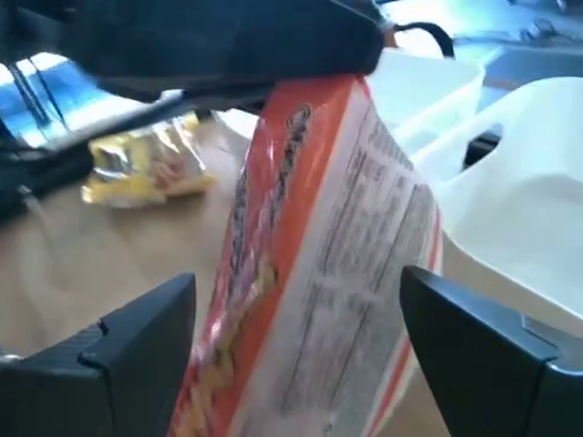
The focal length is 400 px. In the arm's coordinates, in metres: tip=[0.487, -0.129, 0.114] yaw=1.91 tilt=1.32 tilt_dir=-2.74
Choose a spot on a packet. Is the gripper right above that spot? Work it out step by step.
Packet: at (329, 239)
Where the gripper would land: (301, 282)
Offset right in the picture ≈ 0.010 m
Offset up in the picture ≈ 0.003 m
Picture right, in the arm's axes = (cos(yaw), sin(yaw)) = (cos(1.91), sin(1.91)) = (-0.333, 0.943)
Picture up, in the arm's axes = (-sin(yaw), cos(yaw)) = (-0.943, -0.333)
Move = offset right * picture right + offset up * picture up = 0.010 * (-0.333, 0.943) + 0.003 * (-0.943, -0.333) = (-0.006, 0.008) m
New position = tip + move = (0.487, -0.129) + (-0.006, 0.008) = (0.481, -0.121) m
Length of the move = sqrt((-0.006)^2 + 0.008^2) = 0.010 m
Lined up (within 0.02 m)? 0.010 < 0.02, so yes
